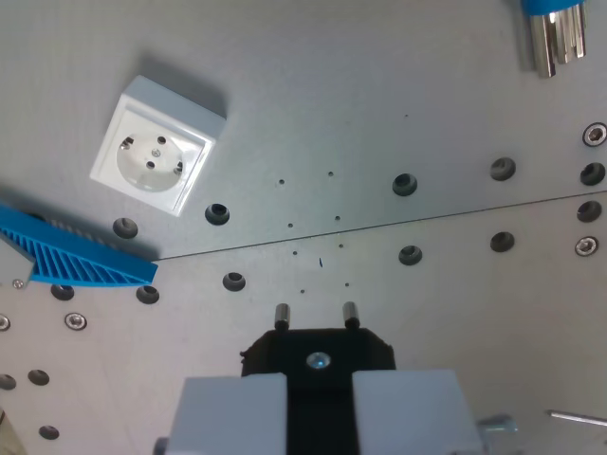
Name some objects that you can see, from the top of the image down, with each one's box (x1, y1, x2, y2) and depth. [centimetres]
blue holder with metal pins: [523, 0, 586, 78]; 35.9 cm
metal rod: [572, 4, 586, 58]; 36.7 cm
metal rod: [553, 9, 572, 64]; 35.8 cm
metal rod: [530, 15, 556, 79]; 36.4 cm
white power socket: [90, 76, 226, 216]; 36.8 cm
blue ribbed plastic part: [0, 205, 157, 287]; 40.6 cm
metal screw: [575, 237, 598, 257]; 45.1 cm
metal screw: [64, 313, 87, 331]; 47.2 cm
metal rod: [546, 410, 607, 427]; 53.6 cm

